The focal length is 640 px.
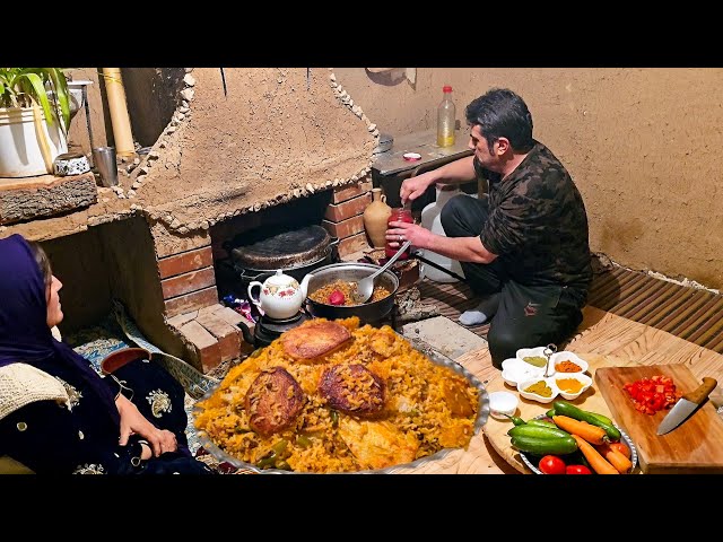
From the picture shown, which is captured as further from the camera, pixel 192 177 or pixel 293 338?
pixel 192 177

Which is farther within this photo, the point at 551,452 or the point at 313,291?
the point at 313,291

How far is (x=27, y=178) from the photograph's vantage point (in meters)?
2.63

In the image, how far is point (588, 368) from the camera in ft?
8.36

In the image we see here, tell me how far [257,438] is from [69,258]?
180 centimetres

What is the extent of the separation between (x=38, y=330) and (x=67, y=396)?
211 millimetres

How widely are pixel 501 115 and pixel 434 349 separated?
45.6 inches

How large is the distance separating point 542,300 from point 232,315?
1.56 metres

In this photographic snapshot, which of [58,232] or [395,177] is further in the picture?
[395,177]

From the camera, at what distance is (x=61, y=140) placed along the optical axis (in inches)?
107

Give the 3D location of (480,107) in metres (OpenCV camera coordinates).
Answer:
(0.54, -0.73, 2.86)

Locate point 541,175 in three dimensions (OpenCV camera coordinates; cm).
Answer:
(83, -44, 293)

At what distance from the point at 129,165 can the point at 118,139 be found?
0.70ft

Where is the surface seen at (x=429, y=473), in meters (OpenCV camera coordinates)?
(0.24, 0.70, 2.21)

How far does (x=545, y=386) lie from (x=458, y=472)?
48 cm

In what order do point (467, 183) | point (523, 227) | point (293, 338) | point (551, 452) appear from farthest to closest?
point (467, 183)
point (523, 227)
point (293, 338)
point (551, 452)

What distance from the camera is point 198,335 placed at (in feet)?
10.1

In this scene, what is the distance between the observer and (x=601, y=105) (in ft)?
11.4

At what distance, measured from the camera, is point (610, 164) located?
11.7 ft

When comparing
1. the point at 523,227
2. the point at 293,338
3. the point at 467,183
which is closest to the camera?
the point at 293,338

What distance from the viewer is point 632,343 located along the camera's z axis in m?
3.16

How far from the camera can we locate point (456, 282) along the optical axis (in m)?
3.66

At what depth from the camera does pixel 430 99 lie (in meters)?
3.98
